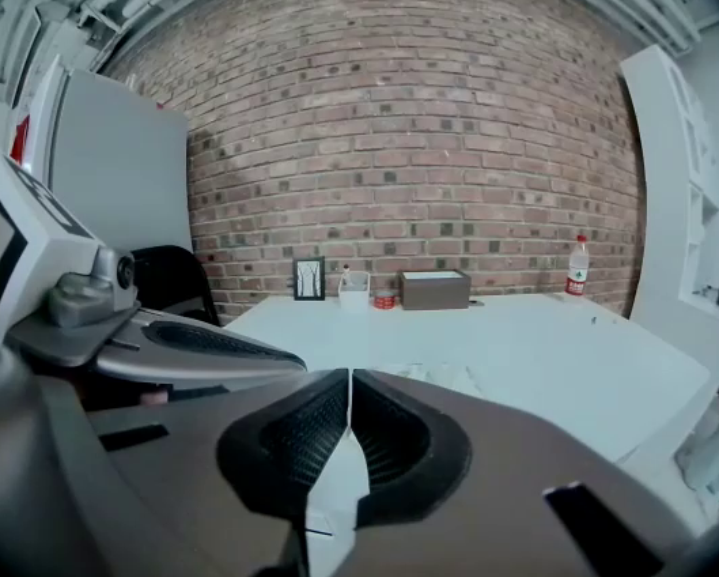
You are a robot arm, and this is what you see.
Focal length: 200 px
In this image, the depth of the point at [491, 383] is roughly 29.8 centimeters.
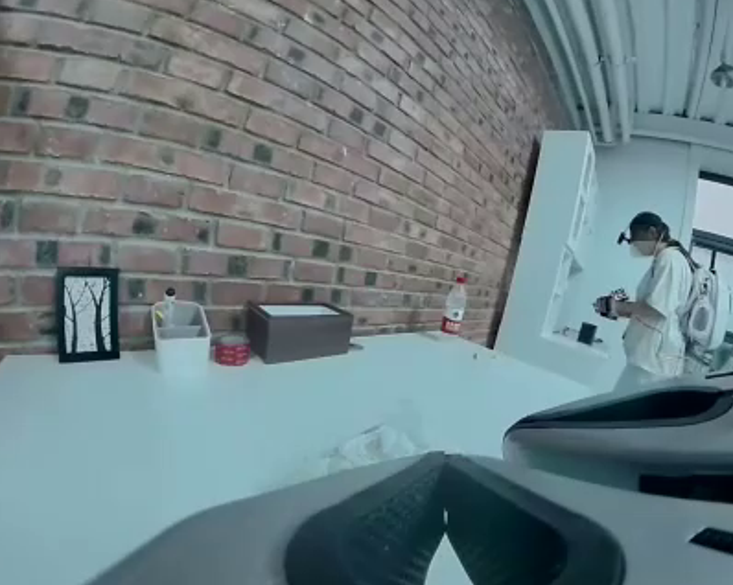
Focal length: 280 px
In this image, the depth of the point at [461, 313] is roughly 86.3 centimeters.
